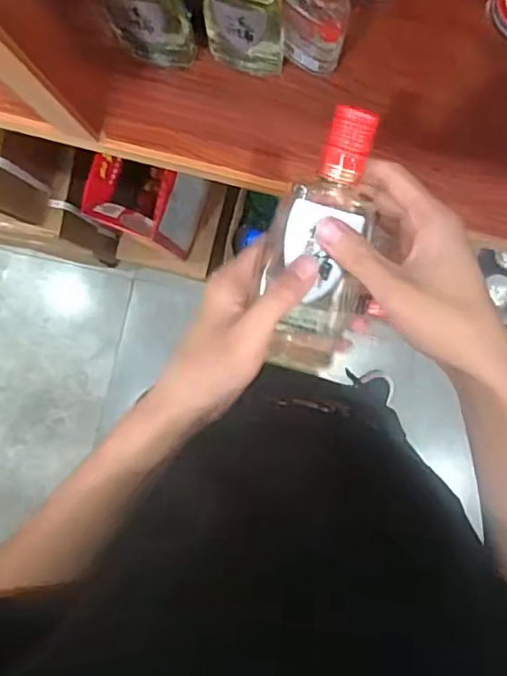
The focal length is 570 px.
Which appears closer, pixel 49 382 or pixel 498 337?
pixel 498 337

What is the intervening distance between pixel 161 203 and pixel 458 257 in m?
0.791

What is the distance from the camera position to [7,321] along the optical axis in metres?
1.601

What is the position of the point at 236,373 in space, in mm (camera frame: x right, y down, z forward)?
(-8, 20, 341)

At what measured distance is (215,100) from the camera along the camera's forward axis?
53.6 centimetres

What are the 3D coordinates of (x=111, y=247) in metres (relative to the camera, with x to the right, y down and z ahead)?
(-0.328, -0.219, 1.418)

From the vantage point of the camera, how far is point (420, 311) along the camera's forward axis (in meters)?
0.310

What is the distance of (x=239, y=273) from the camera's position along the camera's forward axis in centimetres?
36.1

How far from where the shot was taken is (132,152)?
0.539 metres

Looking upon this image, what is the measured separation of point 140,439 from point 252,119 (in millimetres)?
330

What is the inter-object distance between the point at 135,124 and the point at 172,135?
3.3 cm

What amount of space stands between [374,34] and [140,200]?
79.0 cm

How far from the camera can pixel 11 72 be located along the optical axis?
417mm

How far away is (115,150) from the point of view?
533 millimetres

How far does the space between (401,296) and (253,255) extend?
0.340 ft

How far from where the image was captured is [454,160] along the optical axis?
1.821ft

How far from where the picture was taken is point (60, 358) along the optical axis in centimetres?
162.5

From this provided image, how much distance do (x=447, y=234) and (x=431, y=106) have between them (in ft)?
0.932

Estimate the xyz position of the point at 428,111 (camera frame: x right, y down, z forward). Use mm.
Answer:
(172, -221, 534)
